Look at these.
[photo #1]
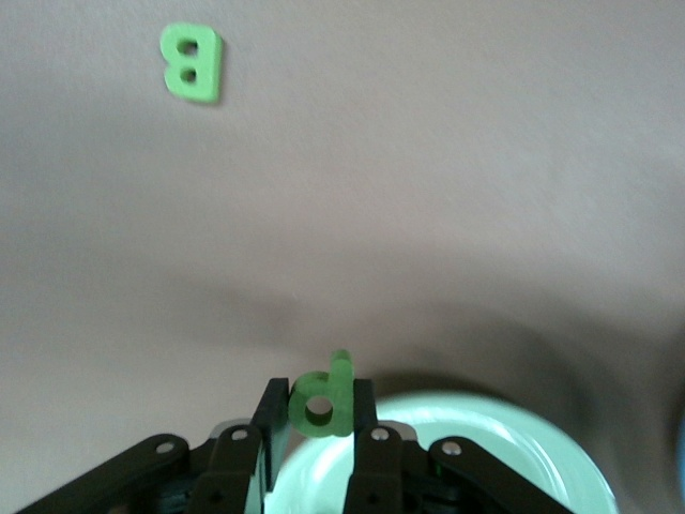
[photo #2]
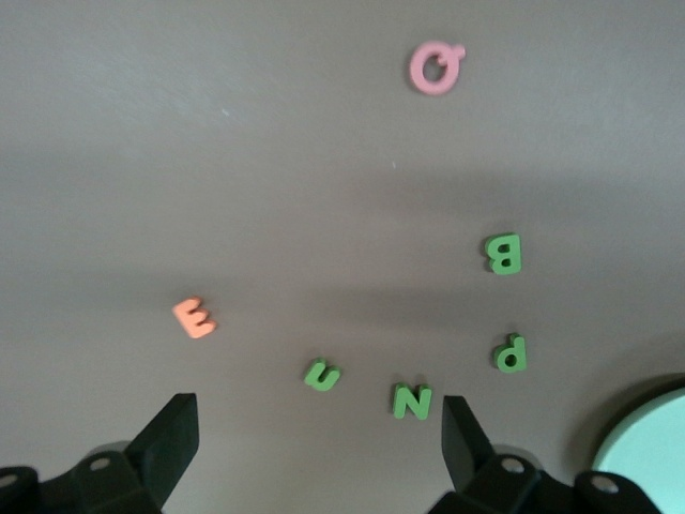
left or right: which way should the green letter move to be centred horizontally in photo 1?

right

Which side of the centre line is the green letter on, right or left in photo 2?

right

